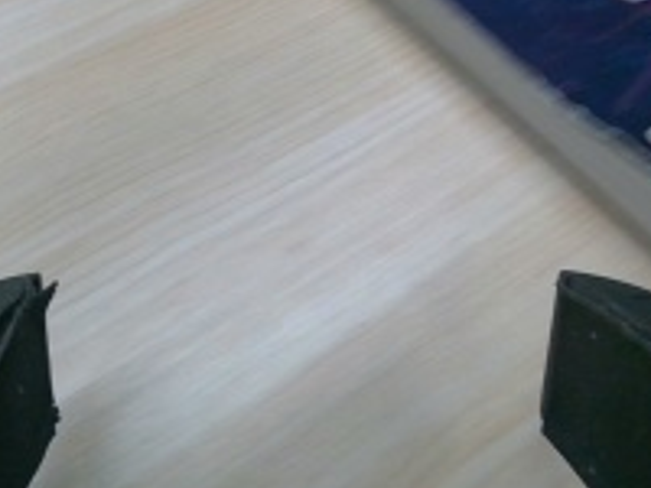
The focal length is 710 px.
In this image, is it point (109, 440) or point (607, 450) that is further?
point (109, 440)

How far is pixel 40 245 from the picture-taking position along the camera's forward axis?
125mm

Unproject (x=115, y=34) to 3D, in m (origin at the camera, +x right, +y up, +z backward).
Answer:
(-0.046, 0.045, -0.149)

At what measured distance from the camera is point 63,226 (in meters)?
0.13

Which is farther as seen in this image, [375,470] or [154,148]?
[154,148]

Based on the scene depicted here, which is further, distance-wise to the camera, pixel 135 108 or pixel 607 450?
pixel 135 108

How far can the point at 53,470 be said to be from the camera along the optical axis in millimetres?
108

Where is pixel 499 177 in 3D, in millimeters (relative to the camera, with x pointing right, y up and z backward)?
(35, 13, -149)

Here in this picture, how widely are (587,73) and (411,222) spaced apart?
0.05 metres

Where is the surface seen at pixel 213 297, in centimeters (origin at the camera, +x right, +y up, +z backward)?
(-2.1, -1.0, -12.7)

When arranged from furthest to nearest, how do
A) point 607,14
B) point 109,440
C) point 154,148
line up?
point 607,14, point 154,148, point 109,440

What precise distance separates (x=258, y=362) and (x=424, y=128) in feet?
0.20

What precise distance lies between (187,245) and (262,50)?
0.05m

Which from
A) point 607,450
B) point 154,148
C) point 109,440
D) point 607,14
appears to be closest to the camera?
point 607,450

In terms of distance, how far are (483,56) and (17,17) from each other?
0.10 meters

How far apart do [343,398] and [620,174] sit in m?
0.07

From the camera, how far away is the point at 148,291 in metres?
0.12

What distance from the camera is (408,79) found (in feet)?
0.51

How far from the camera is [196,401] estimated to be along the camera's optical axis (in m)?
0.12

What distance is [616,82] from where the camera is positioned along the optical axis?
0.493ft

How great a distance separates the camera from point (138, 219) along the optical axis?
13.1 centimetres

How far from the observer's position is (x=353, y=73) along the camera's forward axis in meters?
0.15

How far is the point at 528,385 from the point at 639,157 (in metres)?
0.05
